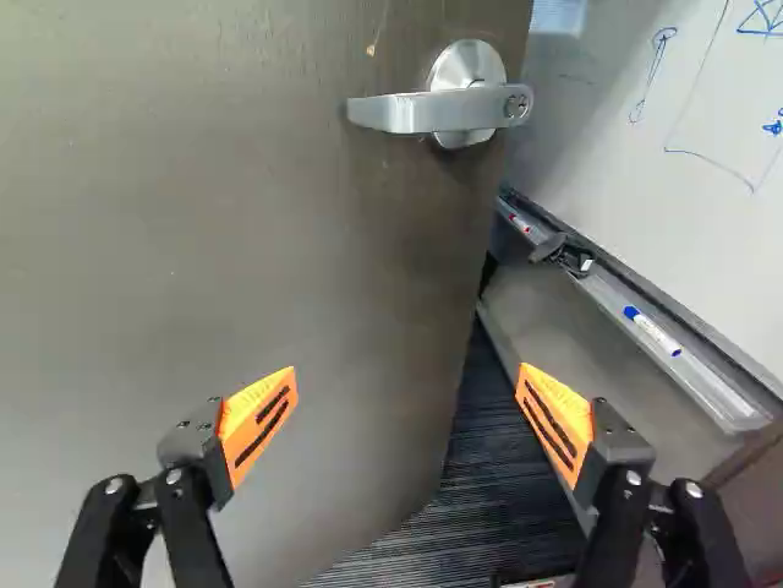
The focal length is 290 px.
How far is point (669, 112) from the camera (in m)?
0.482
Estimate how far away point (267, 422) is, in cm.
15.6
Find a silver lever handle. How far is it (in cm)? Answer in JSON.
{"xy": [469, 101], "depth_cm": 20.3}
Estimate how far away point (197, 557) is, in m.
0.081
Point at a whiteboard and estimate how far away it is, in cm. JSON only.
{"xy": [649, 146], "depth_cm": 52.6}
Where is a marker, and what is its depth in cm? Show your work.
Pixel: (669, 346)
Edge pixels: (627, 306), (679, 354)
Apparent span = sqrt((679 - 627)^2 + (354 - 306)^2) = 71 px
True span ≈ 11.8 cm
Depth = focal length * true span / apparent span = 290 * 11.8 / 71 = 48.2 cm
